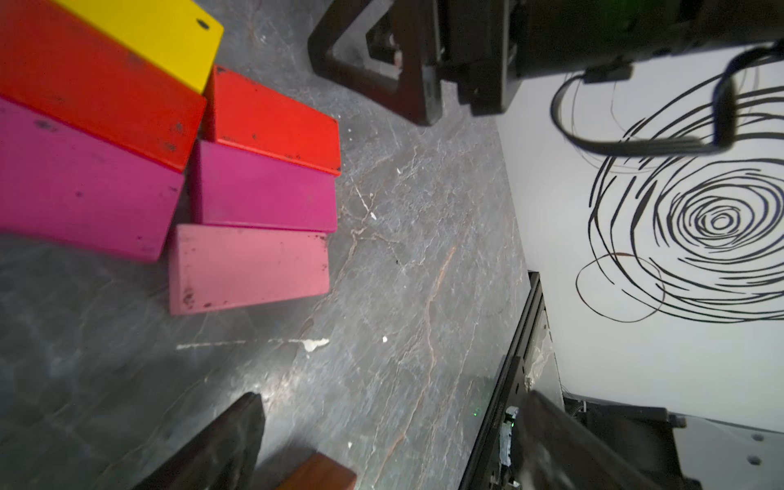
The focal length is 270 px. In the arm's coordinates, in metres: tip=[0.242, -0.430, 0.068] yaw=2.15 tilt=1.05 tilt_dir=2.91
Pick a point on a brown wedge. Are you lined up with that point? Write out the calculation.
Brown wedge: at (317, 473)
Where the gripper would land if it went straight down: (292, 374)
Offset right in the image ≈ 0.008 m
Offset up in the image ≈ -0.040 m
Image right, in the arm's axes = (cos(yaw), sin(yaw)) = (cos(2.15), sin(2.15)) = (-0.547, 0.837)
Image up, in the arm's axes = (-sin(yaw), cos(yaw)) = (-0.837, -0.547)
Move = offset right × image right + offset up × image up = 0.008 × (-0.547, 0.837) + (-0.040) × (-0.837, -0.547) = (0.029, 0.029) m
Target = tip + move = (0.242, -0.430) + (0.029, 0.029) = (0.271, -0.401) m
Length of the move = √(0.029² + 0.029²) = 0.041 m
Lined up (within 0.02 m)? 0.041 ≥ 0.02, so no
